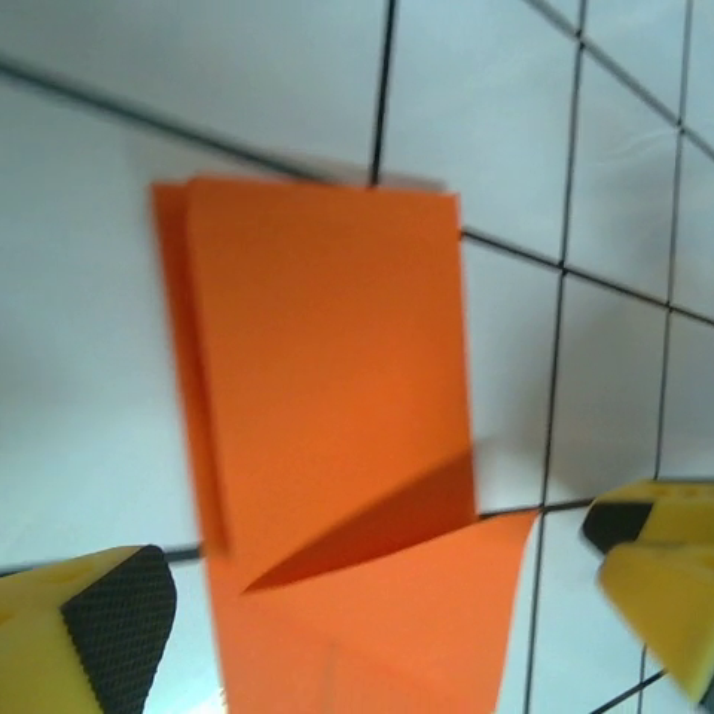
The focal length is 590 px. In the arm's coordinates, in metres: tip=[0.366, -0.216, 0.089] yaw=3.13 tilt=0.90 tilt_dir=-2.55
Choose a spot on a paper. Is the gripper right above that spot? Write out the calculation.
Paper: at (330, 387)
Where the gripper would land: (230, 496)
Error right in the image ≈ 0.030 m
Error up in the image ≈ 0.026 m
Image right, in the arm's axes = (cos(yaw), sin(yaw)) = (cos(3.13), sin(3.13)) = (-1.000, 0.012)
Image up, in the arm's axes = (-sin(yaw), cos(yaw)) = (-0.012, -1.000)
Move = error right × image right + error up × image up = 0.030 × (-1.000, 0.012) + 0.026 × (-0.012, -1.000) = (-0.030, -0.026) m
Goal = tip + move = (0.366, -0.216) + (-0.030, -0.026) = (0.336, -0.242) m
Distance to move = √((-0.030)² + (-0.026)²) = 0.040 m
Lined up (within 0.02 m)? 0.040 ≥ 0.02, so no
